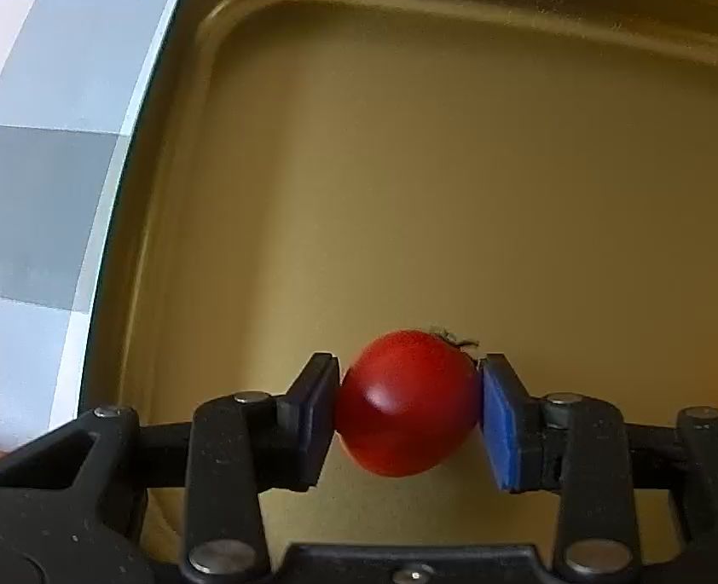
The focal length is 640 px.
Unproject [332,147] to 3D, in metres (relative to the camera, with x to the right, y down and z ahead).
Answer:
(-0.009, -0.047, 0.204)

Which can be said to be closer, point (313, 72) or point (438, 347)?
point (438, 347)

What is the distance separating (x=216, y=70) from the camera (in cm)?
20.7

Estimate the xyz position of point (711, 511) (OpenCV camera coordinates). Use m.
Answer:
(0.043, 0.029, 0.068)

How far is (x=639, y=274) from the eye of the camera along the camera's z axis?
0.20m

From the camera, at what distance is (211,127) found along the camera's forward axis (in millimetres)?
204

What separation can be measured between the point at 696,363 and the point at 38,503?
190 millimetres

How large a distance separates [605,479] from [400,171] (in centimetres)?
14.3

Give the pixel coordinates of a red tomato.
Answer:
[408,402]

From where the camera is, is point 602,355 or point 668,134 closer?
point 602,355

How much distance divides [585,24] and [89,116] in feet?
0.62

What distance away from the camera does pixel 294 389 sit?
0.413 ft

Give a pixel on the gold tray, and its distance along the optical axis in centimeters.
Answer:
(494, 141), 20.6 centimeters

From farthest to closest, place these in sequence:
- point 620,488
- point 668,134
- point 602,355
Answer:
point 668,134
point 602,355
point 620,488

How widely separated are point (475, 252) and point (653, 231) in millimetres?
64

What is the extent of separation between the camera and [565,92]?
21.1 cm

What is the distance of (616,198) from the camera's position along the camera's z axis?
7.93 inches

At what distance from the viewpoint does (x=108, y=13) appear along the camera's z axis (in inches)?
8.79

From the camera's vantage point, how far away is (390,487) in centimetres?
17.8
